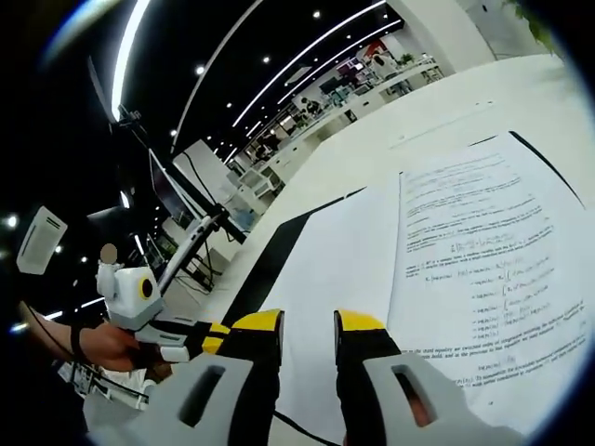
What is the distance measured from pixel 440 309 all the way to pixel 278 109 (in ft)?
20.262

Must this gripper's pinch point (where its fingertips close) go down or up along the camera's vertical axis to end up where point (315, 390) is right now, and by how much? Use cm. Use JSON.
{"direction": "down", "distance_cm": 5.9}

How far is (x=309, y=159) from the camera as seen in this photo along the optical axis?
34.44 inches

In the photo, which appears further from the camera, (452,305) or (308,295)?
(308,295)

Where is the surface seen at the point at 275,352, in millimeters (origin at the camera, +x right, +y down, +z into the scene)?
(-11, 48, 64)

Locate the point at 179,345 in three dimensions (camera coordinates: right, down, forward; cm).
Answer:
(-13.3, 12.6, 15.0)

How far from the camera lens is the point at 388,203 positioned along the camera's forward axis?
22.1cm

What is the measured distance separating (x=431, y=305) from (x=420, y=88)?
933 millimetres

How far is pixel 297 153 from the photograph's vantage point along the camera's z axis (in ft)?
8.313

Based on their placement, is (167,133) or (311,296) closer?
(311,296)

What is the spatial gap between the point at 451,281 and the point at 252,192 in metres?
3.513

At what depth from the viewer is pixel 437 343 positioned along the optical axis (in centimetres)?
8.1

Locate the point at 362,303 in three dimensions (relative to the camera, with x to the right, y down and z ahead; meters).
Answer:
(0.047, 0.062, 0.148)

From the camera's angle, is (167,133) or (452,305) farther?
(167,133)

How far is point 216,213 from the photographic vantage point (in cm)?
57.7

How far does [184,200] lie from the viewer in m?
0.404

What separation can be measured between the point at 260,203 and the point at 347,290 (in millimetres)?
3487

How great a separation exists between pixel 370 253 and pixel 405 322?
86 mm

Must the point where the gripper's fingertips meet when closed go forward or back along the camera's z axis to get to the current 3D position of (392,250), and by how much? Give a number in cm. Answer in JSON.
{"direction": "forward", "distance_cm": 4.0}

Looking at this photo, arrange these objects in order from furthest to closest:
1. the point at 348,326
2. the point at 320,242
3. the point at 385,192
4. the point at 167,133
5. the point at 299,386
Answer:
the point at 167,133, the point at 320,242, the point at 385,192, the point at 299,386, the point at 348,326

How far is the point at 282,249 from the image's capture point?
34.9 centimetres

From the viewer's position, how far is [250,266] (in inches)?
15.58

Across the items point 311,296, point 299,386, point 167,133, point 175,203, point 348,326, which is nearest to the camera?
point 348,326

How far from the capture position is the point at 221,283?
447mm

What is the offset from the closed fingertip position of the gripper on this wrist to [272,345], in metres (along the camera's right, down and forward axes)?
(-0.017, -0.015, -0.058)

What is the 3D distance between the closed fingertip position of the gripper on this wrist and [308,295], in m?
0.080

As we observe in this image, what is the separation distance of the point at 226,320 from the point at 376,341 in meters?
0.300
